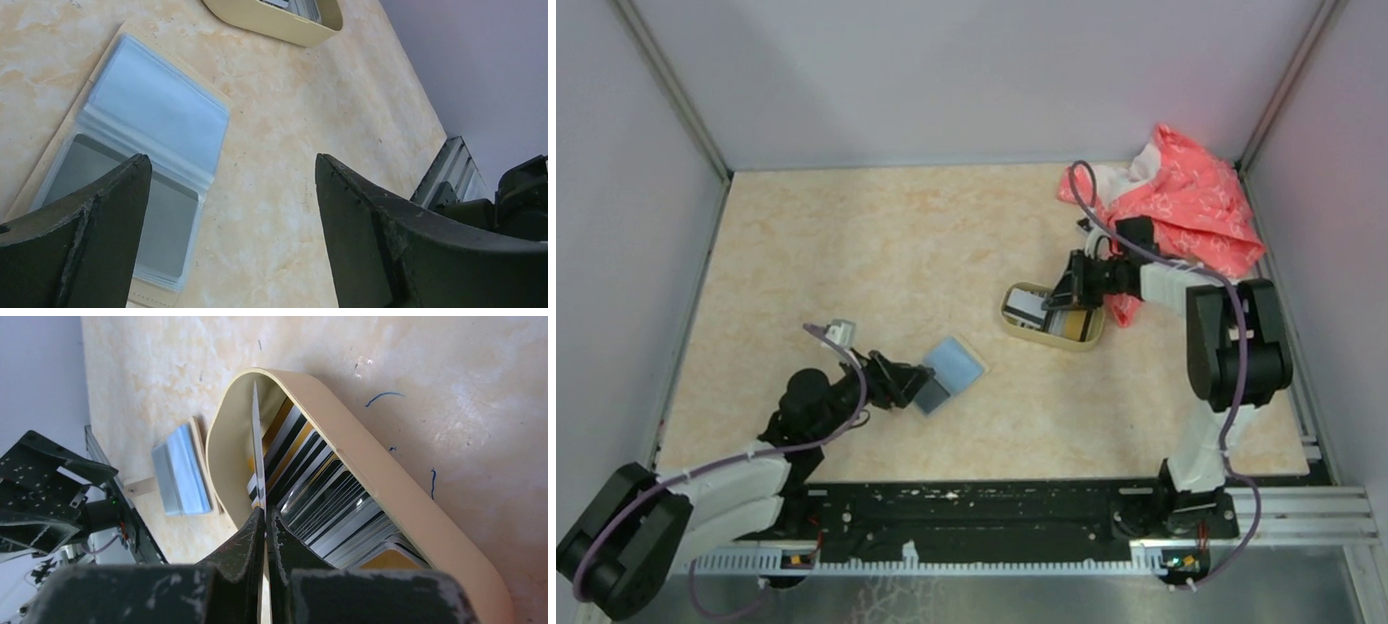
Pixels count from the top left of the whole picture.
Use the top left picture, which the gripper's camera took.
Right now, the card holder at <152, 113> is 9.6 cm from the gripper tips.
